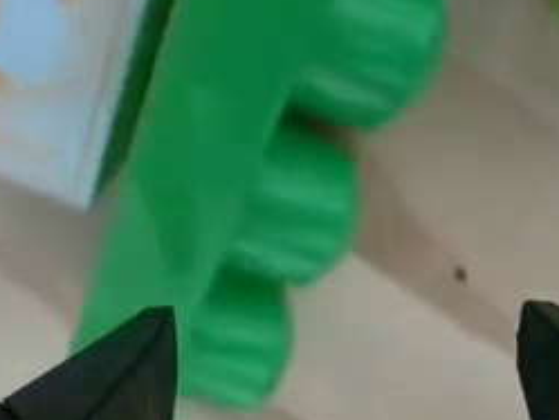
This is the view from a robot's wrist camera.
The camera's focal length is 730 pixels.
How far from the camera would you say point (x=227, y=221) is? -> 114 millimeters
Length of the straight line joining point (x=474, y=279) and point (x=423, y=10)? -> 62 millimeters
Check whether point (x=239, y=198) lies at a greater depth than point (x=474, y=279). Return a boolean. -> false
